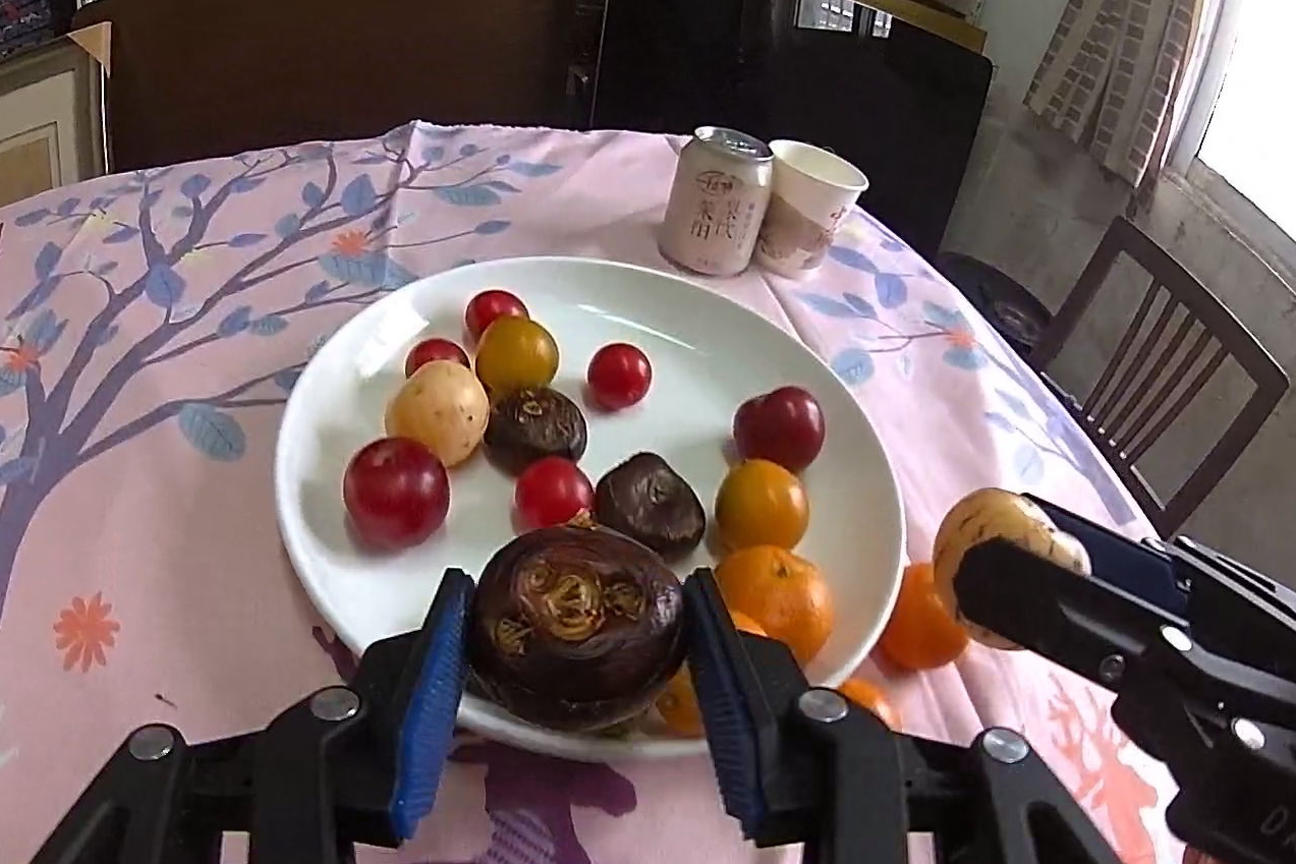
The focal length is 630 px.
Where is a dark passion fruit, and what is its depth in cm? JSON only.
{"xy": [575, 610], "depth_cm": 10.8}
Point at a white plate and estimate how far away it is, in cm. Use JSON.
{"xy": [712, 353], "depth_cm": 32.4}
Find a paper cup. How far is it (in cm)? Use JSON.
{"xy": [819, 187], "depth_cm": 36.2}
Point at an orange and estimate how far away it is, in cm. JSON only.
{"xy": [768, 582], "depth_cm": 18.9}
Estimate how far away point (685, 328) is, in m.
0.33
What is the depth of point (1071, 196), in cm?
105.2
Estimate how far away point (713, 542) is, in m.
0.25
